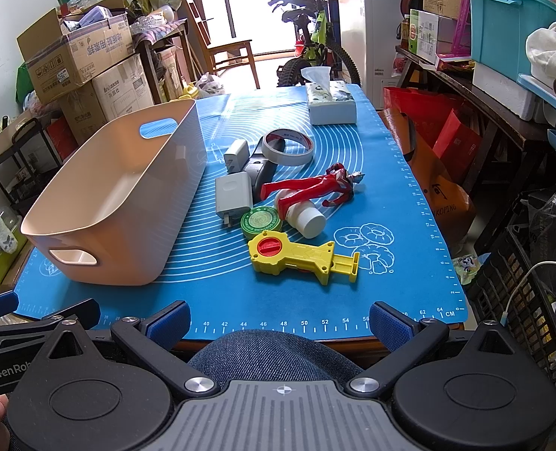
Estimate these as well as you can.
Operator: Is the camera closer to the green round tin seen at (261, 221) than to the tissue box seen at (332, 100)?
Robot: Yes
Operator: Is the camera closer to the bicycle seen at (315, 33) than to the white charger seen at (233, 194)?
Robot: No
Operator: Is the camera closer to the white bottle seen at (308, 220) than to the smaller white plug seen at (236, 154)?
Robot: Yes
